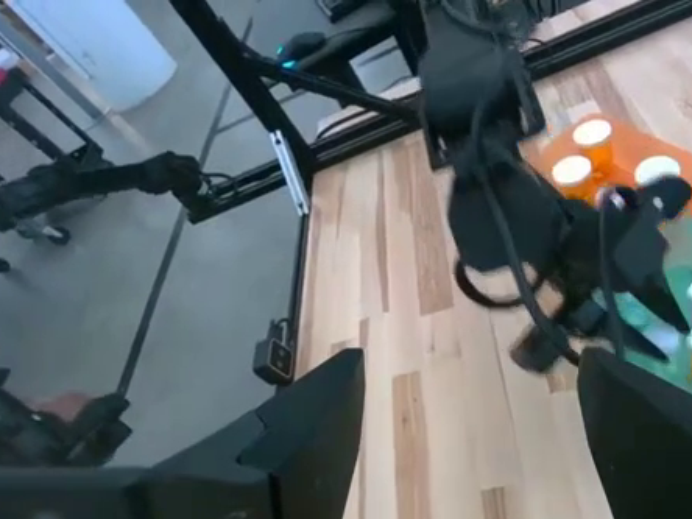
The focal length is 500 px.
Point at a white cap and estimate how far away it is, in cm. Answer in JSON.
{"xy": [569, 172], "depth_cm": 59.8}
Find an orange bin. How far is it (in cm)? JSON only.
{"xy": [636, 145], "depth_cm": 59.7}
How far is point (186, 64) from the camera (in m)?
4.44
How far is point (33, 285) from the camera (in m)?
3.21
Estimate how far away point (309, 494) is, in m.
0.07
